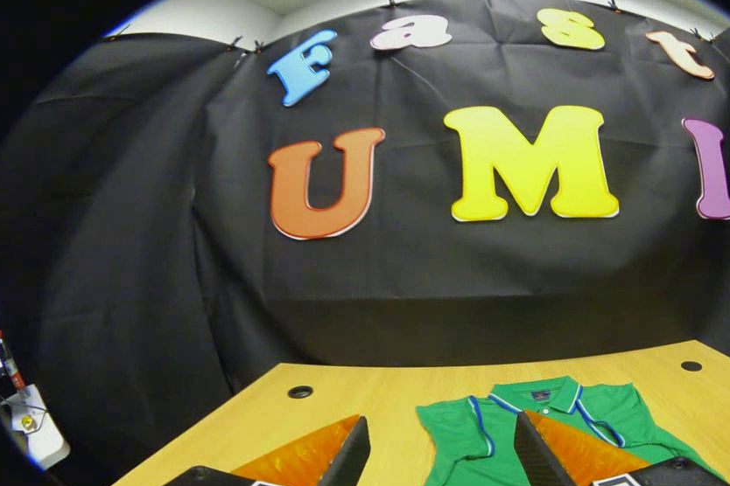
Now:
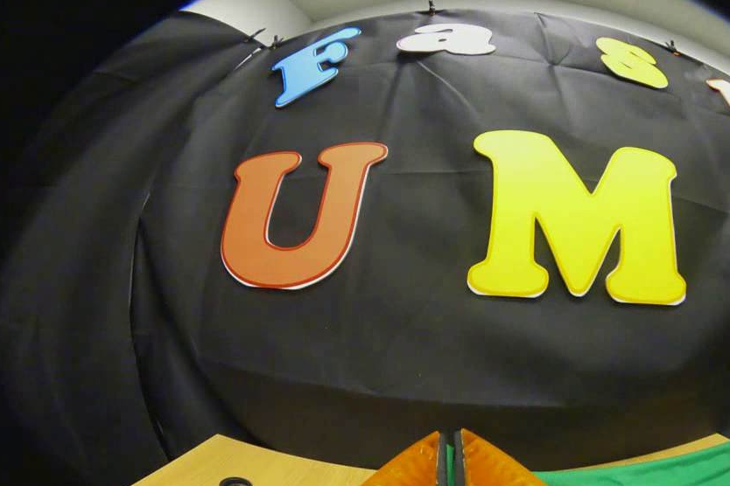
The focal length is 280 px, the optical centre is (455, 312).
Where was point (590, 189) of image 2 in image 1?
[531, 141]
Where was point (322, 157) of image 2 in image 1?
[337, 143]
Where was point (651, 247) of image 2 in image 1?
[584, 177]
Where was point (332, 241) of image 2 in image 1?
[356, 200]
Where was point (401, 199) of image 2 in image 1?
[399, 166]
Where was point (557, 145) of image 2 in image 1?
[504, 113]
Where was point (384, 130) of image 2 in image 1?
[378, 117]
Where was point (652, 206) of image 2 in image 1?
[583, 147]
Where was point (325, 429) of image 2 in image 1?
[364, 334]
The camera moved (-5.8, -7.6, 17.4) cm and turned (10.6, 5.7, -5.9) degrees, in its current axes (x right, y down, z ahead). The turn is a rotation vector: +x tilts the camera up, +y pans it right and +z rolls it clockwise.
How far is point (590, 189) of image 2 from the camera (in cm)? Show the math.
Same point in image 1: (531, 141)
Lens distortion: too large to triangulate
Depth ≈ 34.6 cm
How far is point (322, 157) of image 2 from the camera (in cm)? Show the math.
Same point in image 1: (337, 143)
Lens distortion: too large to triangulate
Depth ≈ 35.7 cm
